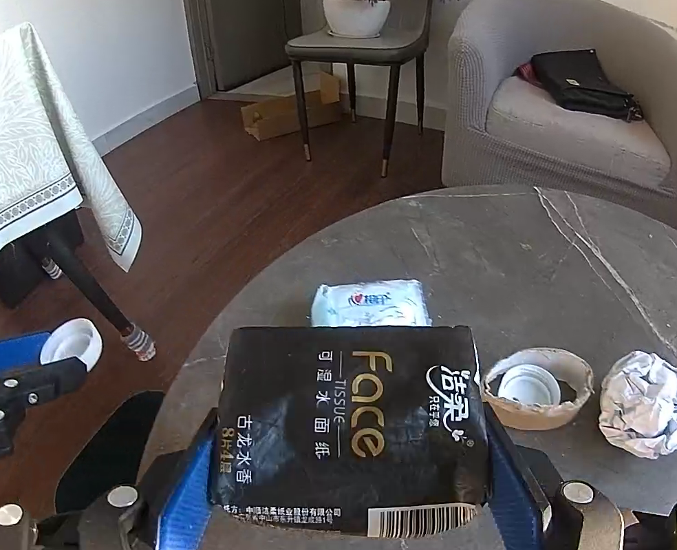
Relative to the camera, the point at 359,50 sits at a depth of 111.9 centimeters.
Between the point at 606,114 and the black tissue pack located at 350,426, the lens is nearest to the black tissue pack located at 350,426.
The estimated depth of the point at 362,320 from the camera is 20.6 centimeters.
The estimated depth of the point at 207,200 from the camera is 132.4 centimeters.
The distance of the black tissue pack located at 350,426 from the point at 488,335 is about 14.8 centimeters.
